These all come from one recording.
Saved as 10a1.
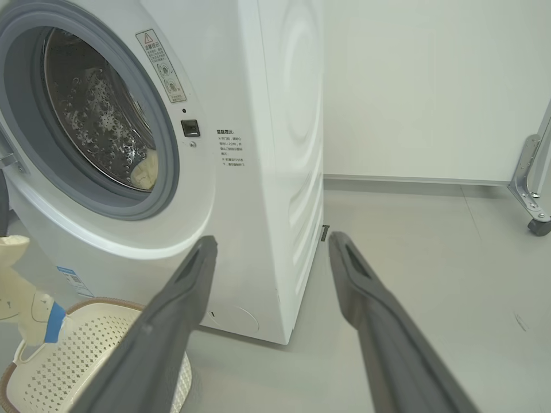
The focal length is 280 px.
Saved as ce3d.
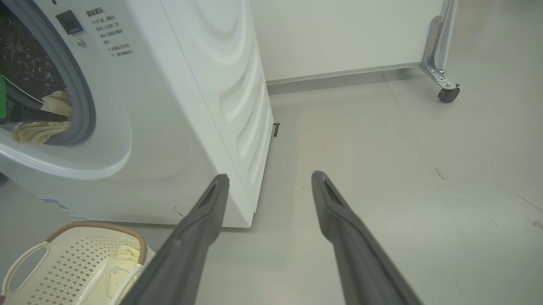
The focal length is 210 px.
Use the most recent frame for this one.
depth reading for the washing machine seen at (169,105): 25.2 cm
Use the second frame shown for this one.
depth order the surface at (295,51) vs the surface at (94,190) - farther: the surface at (295,51)
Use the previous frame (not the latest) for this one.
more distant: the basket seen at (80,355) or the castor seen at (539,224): the castor
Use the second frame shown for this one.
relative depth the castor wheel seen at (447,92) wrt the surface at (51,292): 25.7 cm
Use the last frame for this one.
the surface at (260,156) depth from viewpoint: 56.2 cm
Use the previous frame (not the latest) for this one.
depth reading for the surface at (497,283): 65.6 cm
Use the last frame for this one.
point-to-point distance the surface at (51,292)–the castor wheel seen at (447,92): 119.1 cm
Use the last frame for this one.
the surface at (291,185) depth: 57.4 cm
